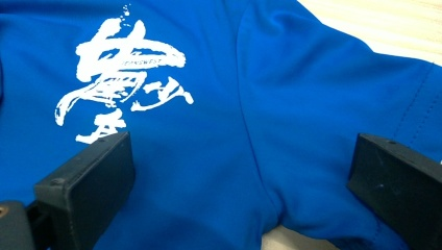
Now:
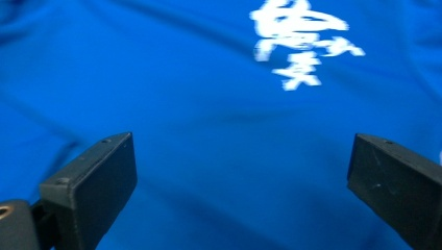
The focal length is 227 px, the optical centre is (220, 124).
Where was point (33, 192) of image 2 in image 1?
out of view
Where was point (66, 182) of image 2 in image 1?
on the gripper
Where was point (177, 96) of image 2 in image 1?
out of view
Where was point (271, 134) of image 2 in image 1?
hidden
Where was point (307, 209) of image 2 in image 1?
out of view
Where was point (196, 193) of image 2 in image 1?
out of view
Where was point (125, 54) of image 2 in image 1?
out of view
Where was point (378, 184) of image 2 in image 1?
on the gripper
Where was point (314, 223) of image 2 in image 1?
out of view
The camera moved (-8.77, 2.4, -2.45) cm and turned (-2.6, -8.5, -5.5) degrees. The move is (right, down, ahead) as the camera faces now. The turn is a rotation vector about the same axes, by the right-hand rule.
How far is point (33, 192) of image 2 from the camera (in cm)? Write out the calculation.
In image 1: out of view, so can't triangulate
Depth by eye ~ 12.4 cm
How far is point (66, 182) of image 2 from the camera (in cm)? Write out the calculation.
In image 1: it moves with the camera, so can't triangulate
Depth by eye ~ 5.6 cm
